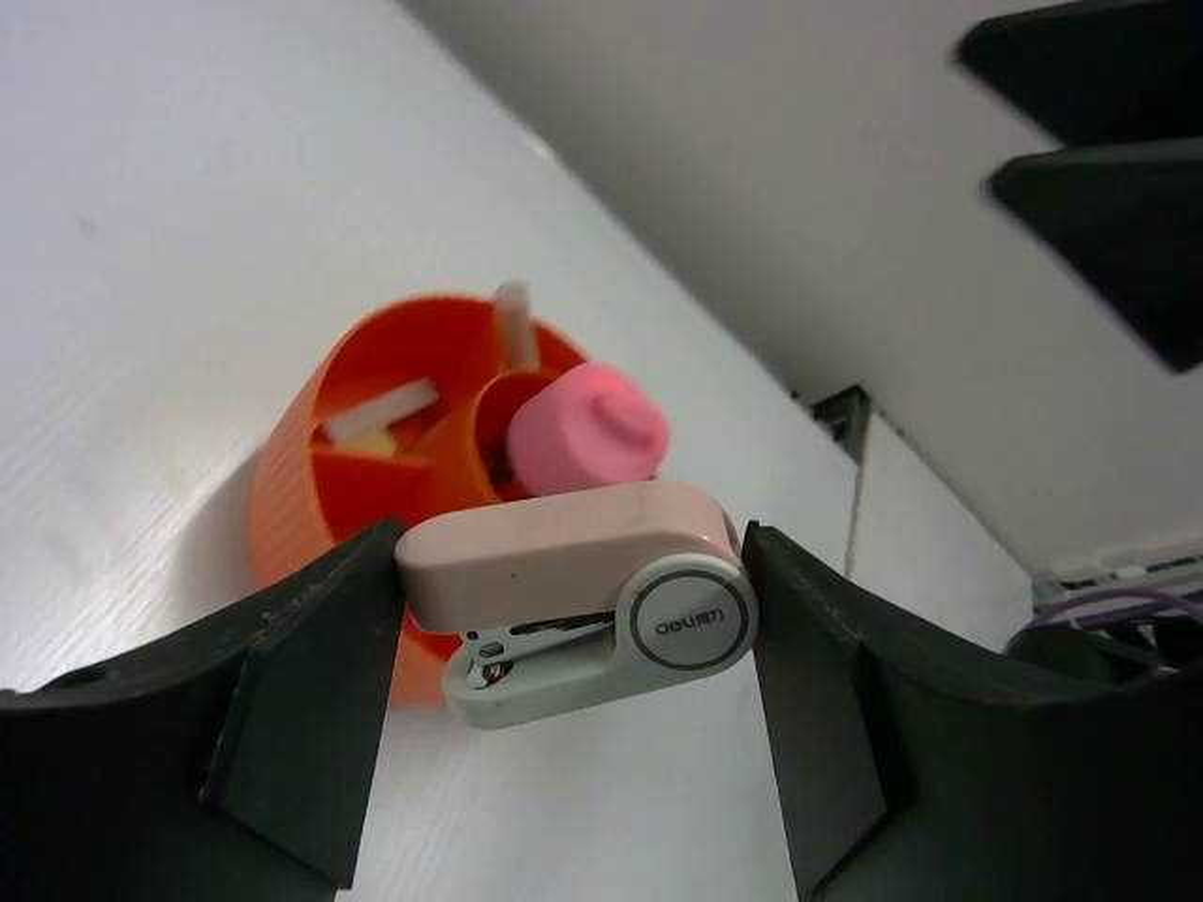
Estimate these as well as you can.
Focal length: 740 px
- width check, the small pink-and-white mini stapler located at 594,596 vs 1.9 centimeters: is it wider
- Yes.
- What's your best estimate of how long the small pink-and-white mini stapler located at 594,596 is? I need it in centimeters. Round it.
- 6 centimeters.
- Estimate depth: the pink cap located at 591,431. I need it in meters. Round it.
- 0.22 meters.
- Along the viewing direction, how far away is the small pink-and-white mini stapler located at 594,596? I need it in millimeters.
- 130 millimeters.
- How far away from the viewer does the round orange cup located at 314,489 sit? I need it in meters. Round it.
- 0.21 meters.
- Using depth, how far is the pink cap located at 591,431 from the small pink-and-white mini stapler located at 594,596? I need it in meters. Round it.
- 0.09 meters.
